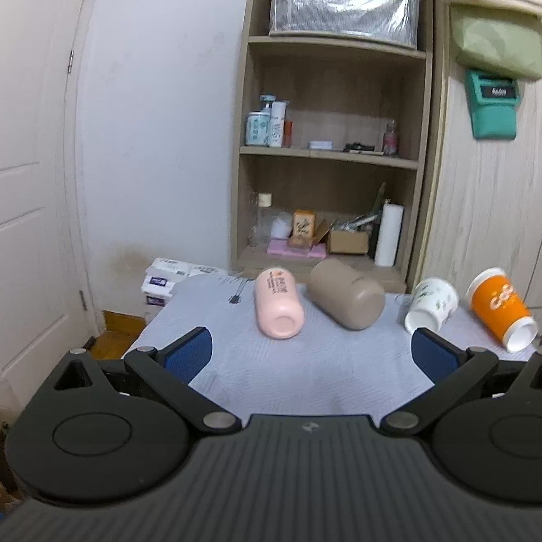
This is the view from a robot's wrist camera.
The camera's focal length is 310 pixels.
Input: If you trim the photo inward from its right edge, which gets cut off first, the pink cup seen at (278, 302) or the white floral paper cup seen at (430, 307)?
Output: The white floral paper cup
Input: If this image were split down the middle into two tiles, which tile would lack the orange paper cup seen at (501, 309), left or right?
Output: Left
Input: If this photo were mirrored left-to-right, would the orange paper cup seen at (501, 309) then appear to the right of the pink cup seen at (278, 302)?
Output: No
